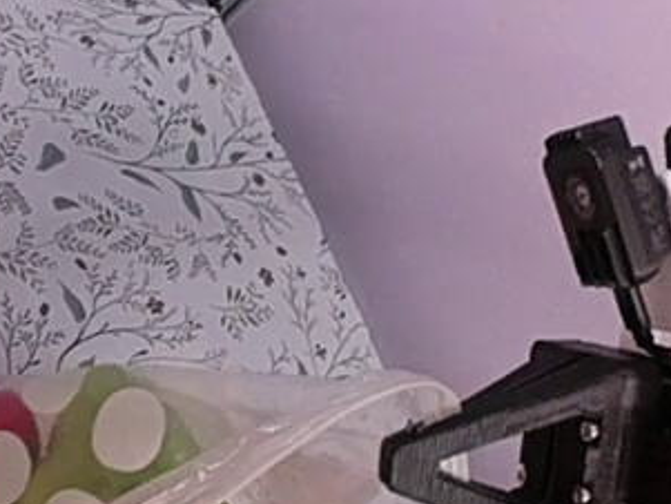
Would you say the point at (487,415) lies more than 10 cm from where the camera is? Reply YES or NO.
YES
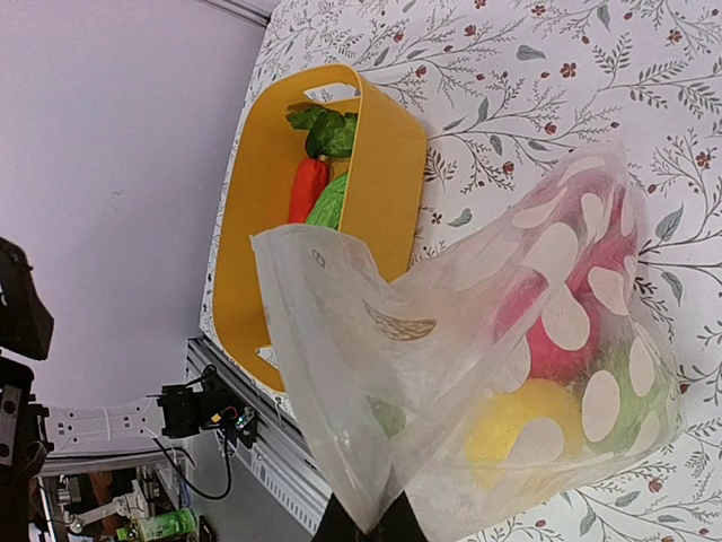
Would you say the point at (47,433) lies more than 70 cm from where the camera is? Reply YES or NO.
NO
